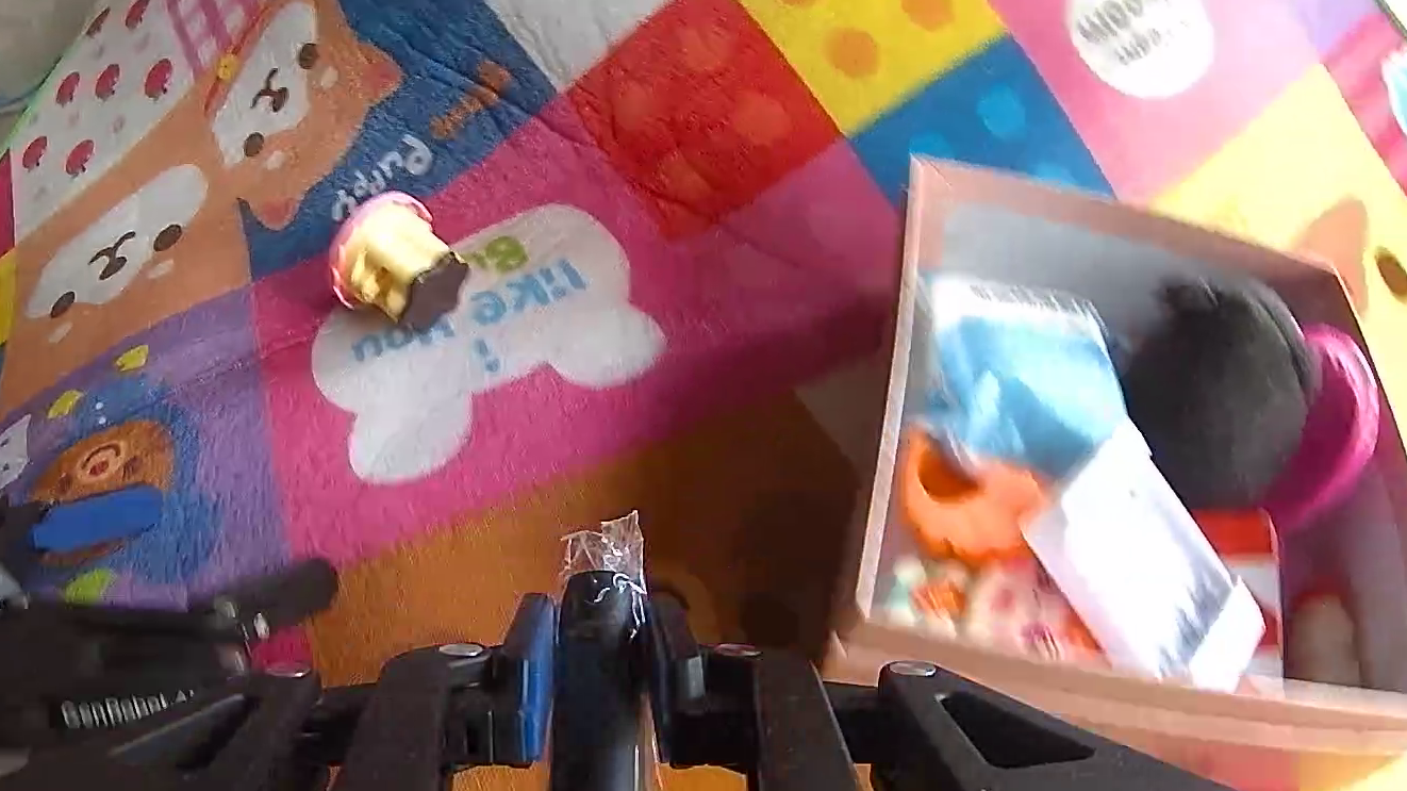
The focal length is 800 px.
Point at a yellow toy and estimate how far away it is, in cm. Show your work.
Position in the image: (394, 266)
Edges: (350, 213), (436, 322)
Size in pixels = sqrt((436 - 350)^2 + (322 - 213)^2) = 139 px
Real size ≈ 6.0 cm
Depth = focal length * real size / size in pixels = 800 * 6.0 / 139 = 34.5 cm
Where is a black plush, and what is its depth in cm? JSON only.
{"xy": [1219, 389], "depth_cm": 19.6}
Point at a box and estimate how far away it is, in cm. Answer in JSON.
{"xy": [894, 389], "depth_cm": 20.3}
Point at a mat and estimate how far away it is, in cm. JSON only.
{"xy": [692, 154], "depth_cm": 35.5}
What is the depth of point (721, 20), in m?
0.33
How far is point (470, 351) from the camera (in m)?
0.33
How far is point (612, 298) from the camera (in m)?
0.34
